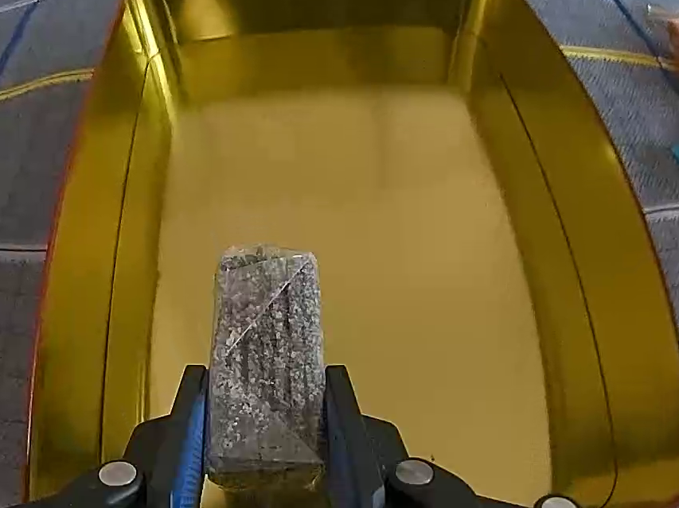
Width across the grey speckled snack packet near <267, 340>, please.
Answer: Approx. 2.7 cm.
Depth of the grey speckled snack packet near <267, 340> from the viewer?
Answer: Approx. 12.0 cm.
